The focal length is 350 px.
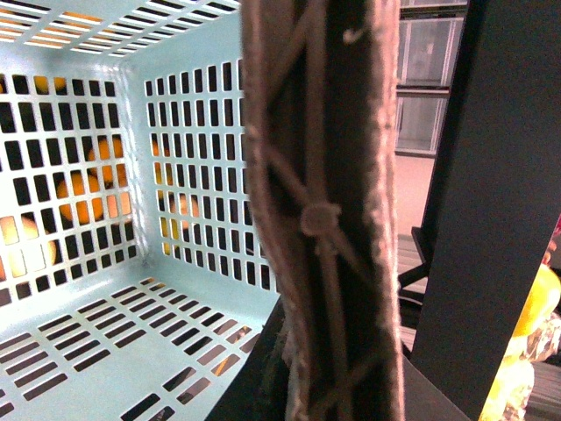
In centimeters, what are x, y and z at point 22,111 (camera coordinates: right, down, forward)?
(-19.3, -7.7, 26.0)

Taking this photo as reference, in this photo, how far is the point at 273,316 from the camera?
8.4cm

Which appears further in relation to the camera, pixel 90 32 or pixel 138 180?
pixel 138 180

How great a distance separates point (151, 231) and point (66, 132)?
0.389 ft

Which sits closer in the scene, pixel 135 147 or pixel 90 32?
pixel 90 32

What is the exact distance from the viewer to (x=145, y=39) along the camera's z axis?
0.864 feet

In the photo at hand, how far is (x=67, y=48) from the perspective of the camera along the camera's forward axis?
26.3 cm

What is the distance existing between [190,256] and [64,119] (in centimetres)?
15.9

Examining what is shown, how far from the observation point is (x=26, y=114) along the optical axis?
0.261 meters

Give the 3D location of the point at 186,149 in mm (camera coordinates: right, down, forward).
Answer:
(-83, -58, 310)

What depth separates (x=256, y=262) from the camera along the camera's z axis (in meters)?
0.292

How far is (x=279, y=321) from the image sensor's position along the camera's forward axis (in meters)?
0.082

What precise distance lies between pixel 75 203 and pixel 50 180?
28 mm

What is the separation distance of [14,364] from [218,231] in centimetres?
17.6

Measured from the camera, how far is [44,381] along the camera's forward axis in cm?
23.7

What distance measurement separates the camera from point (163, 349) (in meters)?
0.267

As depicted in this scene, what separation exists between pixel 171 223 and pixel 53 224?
0.316 ft

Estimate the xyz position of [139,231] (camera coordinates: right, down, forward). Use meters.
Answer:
(-0.141, 0.016, 0.352)

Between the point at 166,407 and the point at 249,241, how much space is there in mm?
135

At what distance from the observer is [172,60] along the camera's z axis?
284mm
